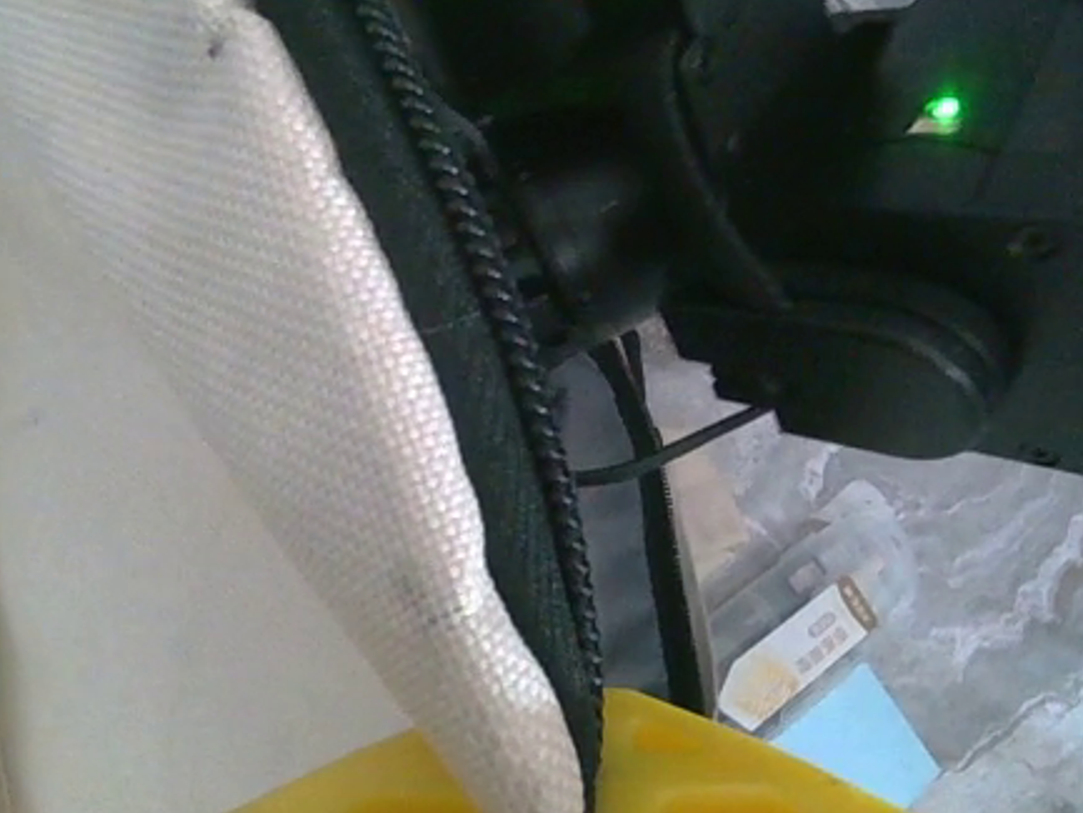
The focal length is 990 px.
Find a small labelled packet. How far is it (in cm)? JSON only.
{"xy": [814, 641], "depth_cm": 37.0}
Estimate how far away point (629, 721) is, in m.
0.08
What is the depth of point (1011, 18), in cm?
16.2
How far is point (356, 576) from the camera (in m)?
0.07
